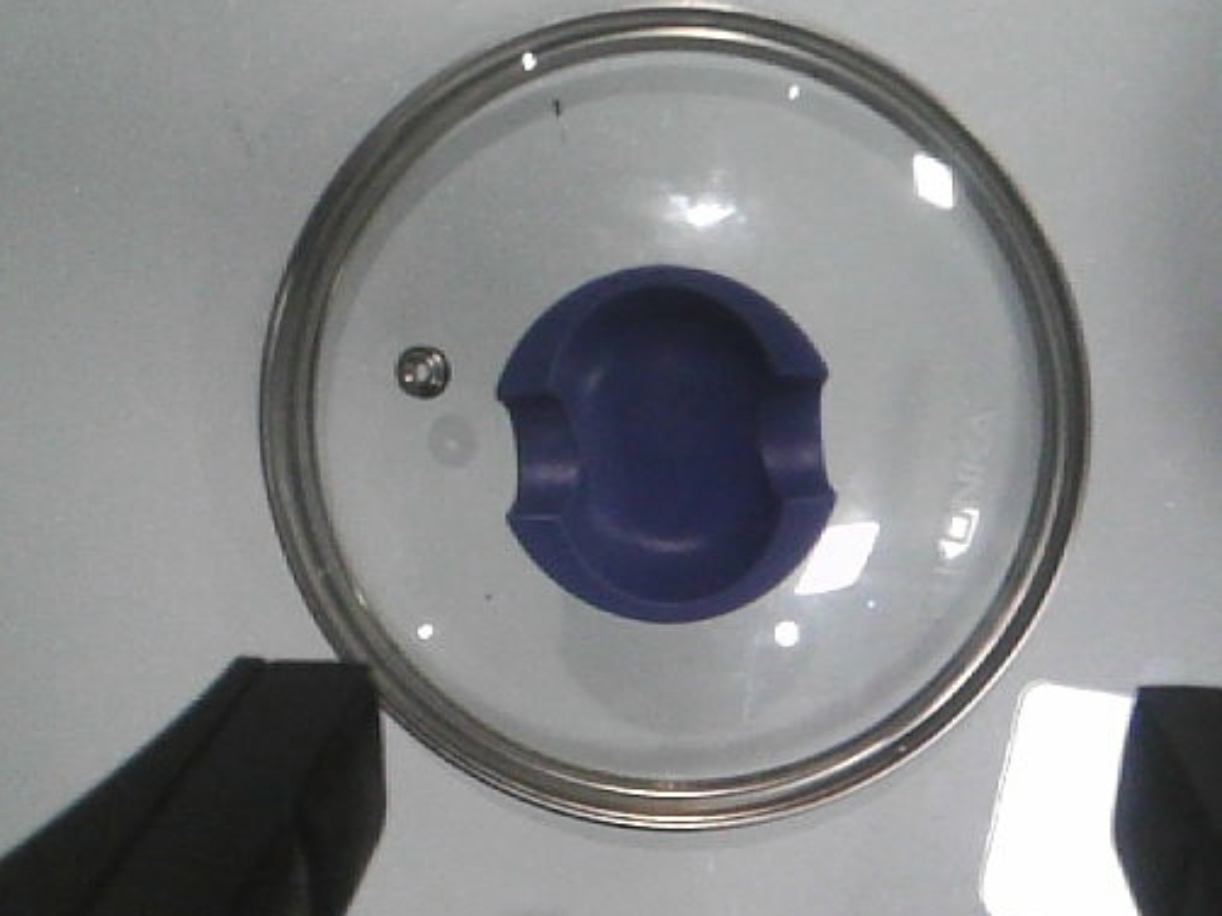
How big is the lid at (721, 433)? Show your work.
True span ≈ 17.4 cm
Opposite edges: (283, 287), (1060, 546)
Span in pixels = √((1060 - 283)² + (546 - 287)²) = 819 px
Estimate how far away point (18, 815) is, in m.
0.26
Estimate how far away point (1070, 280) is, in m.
0.26
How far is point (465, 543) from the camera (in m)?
0.26
